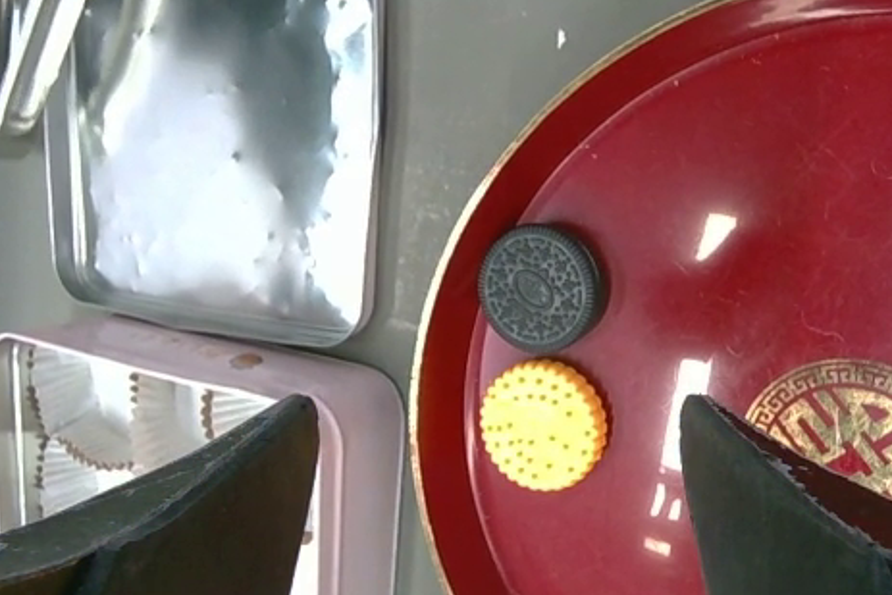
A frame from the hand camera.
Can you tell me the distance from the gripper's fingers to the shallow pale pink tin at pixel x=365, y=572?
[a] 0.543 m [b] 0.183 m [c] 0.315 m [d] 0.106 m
[b] 0.183 m
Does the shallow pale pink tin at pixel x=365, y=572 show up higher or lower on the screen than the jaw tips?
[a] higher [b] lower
[b] lower
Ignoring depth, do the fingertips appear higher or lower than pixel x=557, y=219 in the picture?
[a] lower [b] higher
[a] lower
